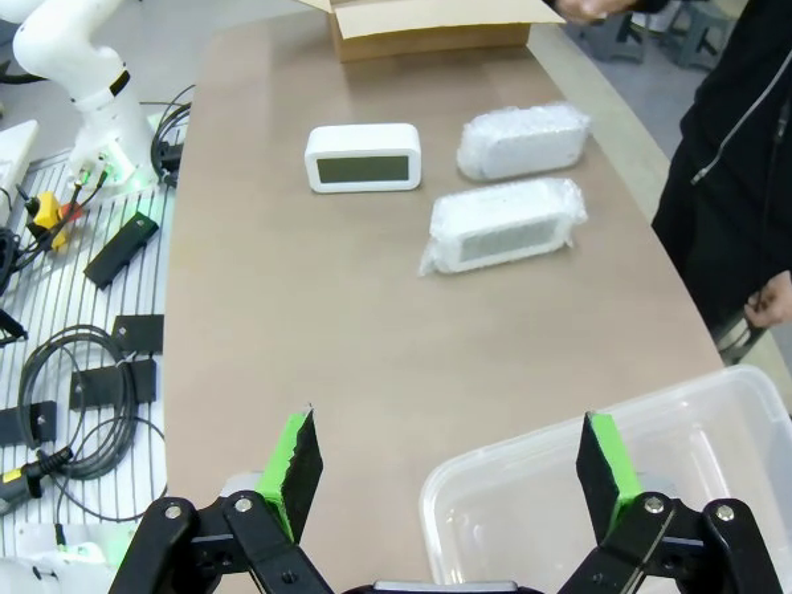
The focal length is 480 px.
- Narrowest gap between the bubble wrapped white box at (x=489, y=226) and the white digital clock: 85 mm
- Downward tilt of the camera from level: 59 degrees
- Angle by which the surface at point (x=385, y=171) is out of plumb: 0 degrees
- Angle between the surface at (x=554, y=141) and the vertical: 2 degrees
